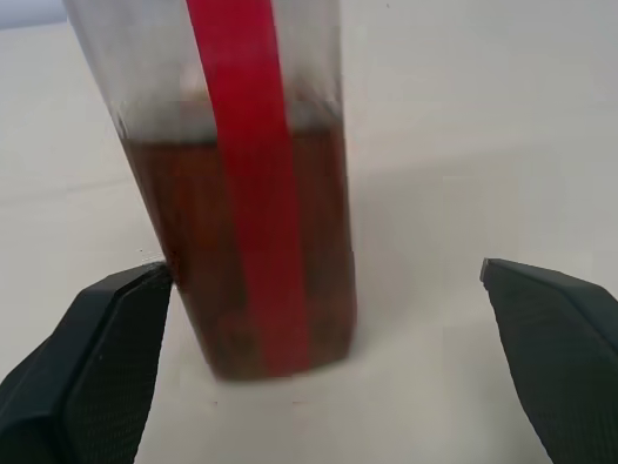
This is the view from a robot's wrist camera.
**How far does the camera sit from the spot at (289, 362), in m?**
0.121 meters

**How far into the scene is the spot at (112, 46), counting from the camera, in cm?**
7.4 centimeters

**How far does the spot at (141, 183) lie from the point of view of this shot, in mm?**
92 millimeters

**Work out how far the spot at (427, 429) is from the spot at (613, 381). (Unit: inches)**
2.0 inches

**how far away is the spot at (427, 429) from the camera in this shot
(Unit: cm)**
10.5 centimeters

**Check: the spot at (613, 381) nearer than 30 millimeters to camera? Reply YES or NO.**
NO

